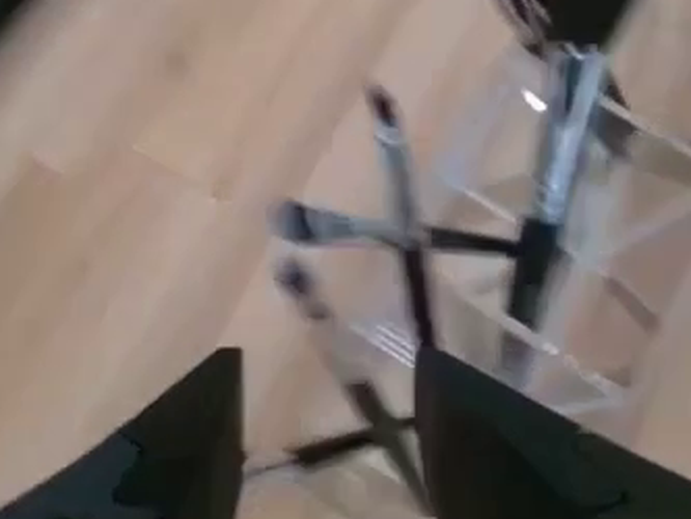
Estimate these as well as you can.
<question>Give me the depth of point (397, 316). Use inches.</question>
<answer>9.4 inches</answer>
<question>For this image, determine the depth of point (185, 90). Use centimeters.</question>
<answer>25.2 centimeters</answer>
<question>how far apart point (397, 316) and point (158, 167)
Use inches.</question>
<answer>4.0 inches</answer>
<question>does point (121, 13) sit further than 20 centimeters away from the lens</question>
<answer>yes</answer>
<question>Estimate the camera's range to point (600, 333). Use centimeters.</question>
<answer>24.9 centimeters</answer>
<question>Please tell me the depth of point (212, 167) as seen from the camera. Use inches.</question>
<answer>9.6 inches</answer>
